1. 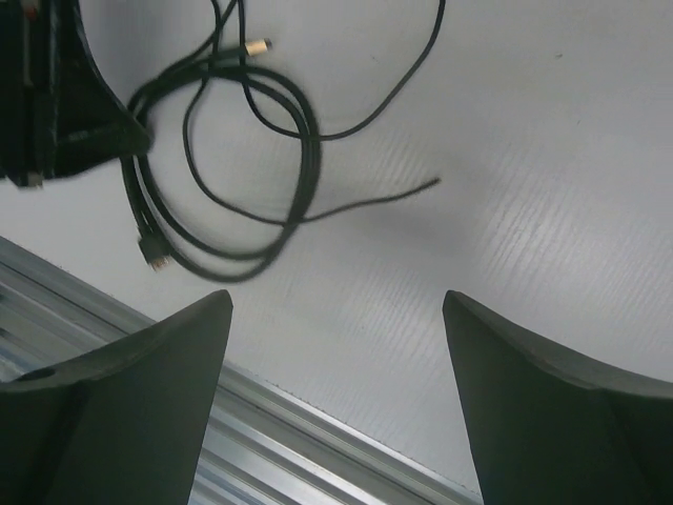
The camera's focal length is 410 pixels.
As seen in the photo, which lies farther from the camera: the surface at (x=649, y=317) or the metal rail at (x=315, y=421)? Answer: the metal rail at (x=315, y=421)
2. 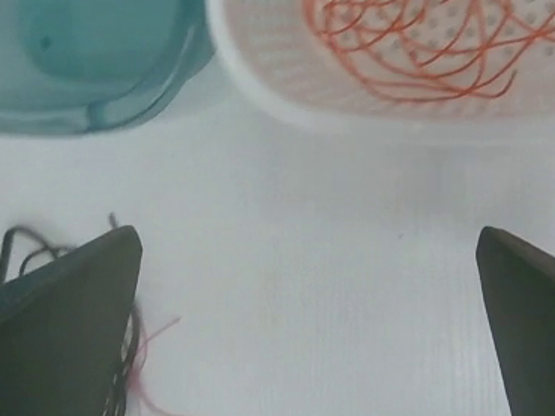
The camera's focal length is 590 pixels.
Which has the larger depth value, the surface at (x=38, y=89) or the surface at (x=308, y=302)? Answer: the surface at (x=38, y=89)
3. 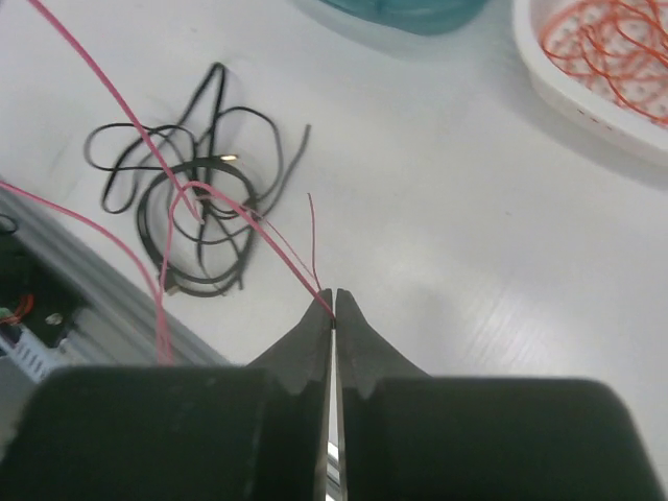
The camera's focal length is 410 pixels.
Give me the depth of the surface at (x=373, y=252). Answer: 14.7 inches
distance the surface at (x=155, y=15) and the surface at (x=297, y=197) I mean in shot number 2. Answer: 6.5 inches
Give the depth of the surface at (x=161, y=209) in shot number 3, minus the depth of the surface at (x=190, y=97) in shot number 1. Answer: 6.7 inches
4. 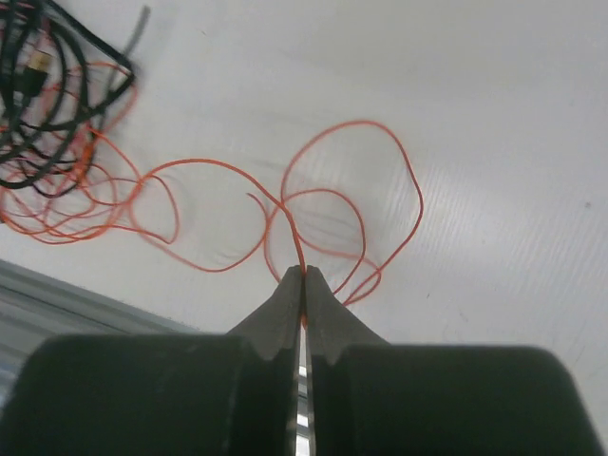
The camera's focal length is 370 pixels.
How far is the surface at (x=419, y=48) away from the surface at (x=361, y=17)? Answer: 1.8 inches
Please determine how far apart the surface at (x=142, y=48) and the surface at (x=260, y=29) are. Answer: 3.6 inches
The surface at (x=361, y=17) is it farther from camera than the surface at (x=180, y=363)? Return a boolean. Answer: true
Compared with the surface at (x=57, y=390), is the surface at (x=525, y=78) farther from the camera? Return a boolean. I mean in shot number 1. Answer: true
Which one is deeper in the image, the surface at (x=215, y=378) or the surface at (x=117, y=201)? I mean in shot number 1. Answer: the surface at (x=117, y=201)
